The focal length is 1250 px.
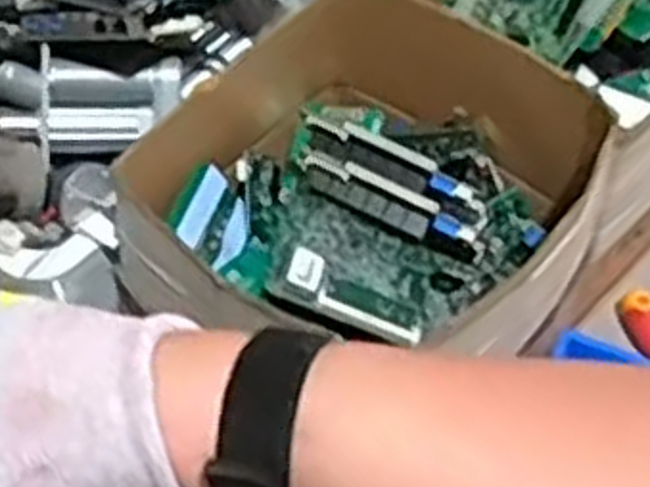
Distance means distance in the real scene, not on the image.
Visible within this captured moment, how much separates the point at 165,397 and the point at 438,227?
543mm

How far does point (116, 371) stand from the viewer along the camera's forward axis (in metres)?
0.362

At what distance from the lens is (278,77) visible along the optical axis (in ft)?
3.169

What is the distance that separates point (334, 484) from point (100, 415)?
0.222 feet

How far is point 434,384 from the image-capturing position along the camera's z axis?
1.168ft

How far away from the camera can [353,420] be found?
0.352 meters

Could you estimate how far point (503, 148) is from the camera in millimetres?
971

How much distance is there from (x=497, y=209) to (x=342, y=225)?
150mm

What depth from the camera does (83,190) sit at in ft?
3.040

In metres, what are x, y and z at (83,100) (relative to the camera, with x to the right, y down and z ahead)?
(-0.180, -0.106, 0.915)

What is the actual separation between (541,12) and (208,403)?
712 millimetres

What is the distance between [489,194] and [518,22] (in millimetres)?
143

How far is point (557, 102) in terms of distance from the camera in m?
0.905

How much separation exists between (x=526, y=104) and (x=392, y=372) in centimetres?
60.2

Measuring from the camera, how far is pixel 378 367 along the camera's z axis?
0.358 metres

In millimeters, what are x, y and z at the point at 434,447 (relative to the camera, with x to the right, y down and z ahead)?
(29, 54, 348)

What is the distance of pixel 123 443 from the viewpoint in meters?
0.355

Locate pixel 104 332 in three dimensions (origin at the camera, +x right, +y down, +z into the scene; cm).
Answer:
(-6.7, 2.7, 37.8)
